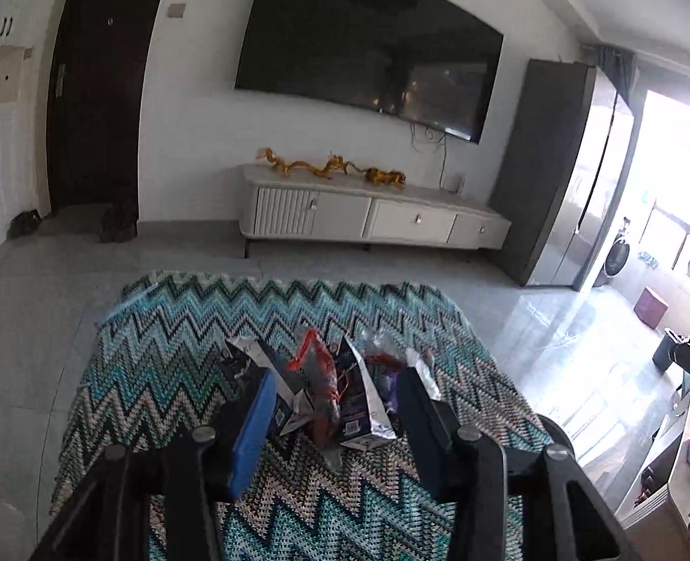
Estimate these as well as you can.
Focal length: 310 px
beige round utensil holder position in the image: not in view
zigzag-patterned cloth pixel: 291,519
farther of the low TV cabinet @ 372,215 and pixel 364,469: the low TV cabinet @ 372,215
